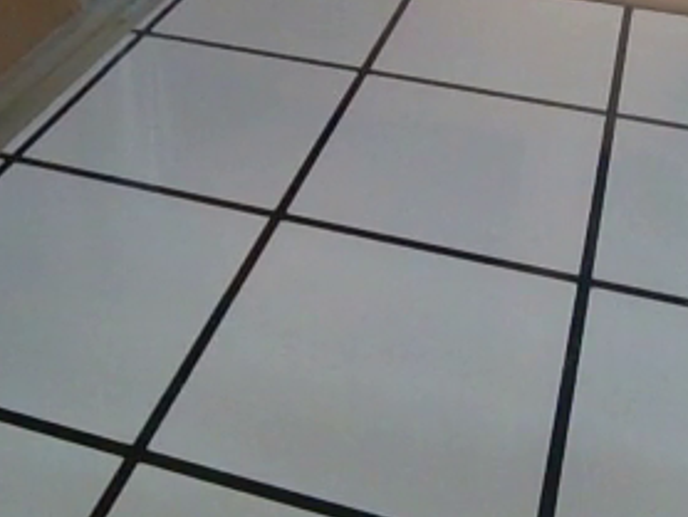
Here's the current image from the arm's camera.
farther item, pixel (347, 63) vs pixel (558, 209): pixel (347, 63)
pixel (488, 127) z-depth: 0.363 meters
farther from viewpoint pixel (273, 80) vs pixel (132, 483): pixel (273, 80)
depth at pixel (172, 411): 0.259 meters
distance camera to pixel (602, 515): 0.238 meters
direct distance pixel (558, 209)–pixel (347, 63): 0.120 meters
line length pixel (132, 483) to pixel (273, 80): 0.193 meters
